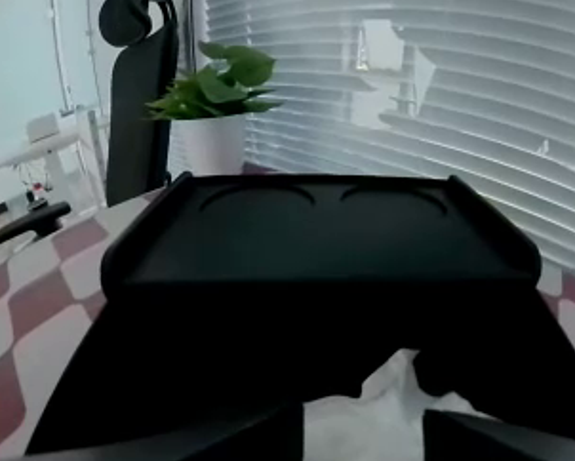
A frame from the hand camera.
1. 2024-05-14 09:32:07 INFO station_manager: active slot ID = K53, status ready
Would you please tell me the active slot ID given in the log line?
It is K53.
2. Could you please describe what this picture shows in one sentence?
A black tray-like object with raised sides sits on a checkered surface, with a leafy plant in a white pot, a black chair and window blinds behind it.
3. What depth would a depth sensor at the camera report for pixel 330,280?
13.2 centimetres
4. Give me the depth of the potted plant at 212,84.
36.4 centimetres
5. For this image, determine the depth of the headrest desk chair at 130,111.
59.7 centimetres
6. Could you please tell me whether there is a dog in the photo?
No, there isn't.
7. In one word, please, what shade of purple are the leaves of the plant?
Green
